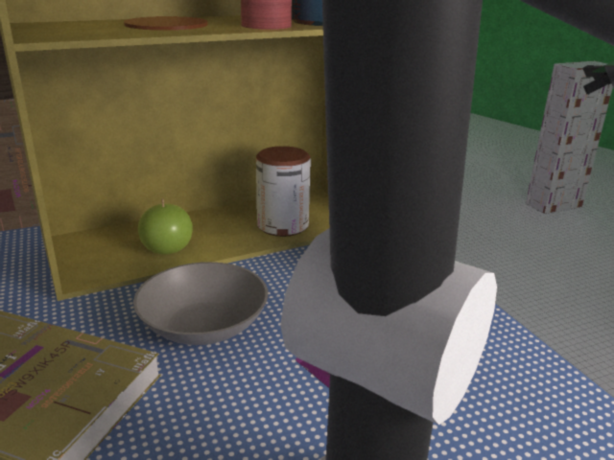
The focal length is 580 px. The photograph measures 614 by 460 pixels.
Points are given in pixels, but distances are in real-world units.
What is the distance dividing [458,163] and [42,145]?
0.640 metres

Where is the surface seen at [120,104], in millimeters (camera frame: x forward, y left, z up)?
(767, 246, 165)

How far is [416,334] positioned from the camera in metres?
0.273

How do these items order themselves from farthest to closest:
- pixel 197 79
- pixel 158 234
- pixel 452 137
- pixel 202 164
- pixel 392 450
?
pixel 202 164 > pixel 197 79 > pixel 158 234 > pixel 392 450 > pixel 452 137

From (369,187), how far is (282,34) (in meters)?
0.463

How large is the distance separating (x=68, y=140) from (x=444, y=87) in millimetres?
645

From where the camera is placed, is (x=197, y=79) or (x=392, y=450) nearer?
(x=392, y=450)

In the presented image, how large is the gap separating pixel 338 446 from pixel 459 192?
17.3 centimetres

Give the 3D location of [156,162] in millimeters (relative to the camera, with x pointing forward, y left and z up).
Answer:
(822, 213, 96)

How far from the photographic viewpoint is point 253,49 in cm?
82.0

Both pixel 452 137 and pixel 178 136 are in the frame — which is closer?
pixel 452 137

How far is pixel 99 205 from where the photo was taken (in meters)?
0.809

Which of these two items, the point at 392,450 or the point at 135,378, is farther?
the point at 135,378

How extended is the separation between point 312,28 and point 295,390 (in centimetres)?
41.7

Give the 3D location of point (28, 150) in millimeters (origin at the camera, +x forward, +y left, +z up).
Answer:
(586, 281, 80)

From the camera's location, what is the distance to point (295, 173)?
76.8 cm

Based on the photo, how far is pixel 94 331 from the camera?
616 mm

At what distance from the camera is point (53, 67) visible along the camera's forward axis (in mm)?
712

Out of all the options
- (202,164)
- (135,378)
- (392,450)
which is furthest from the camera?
(202,164)

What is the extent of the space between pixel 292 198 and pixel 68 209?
1.002 ft

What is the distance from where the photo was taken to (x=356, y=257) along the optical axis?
272 millimetres

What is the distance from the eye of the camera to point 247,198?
2.999 feet

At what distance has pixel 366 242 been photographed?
265mm
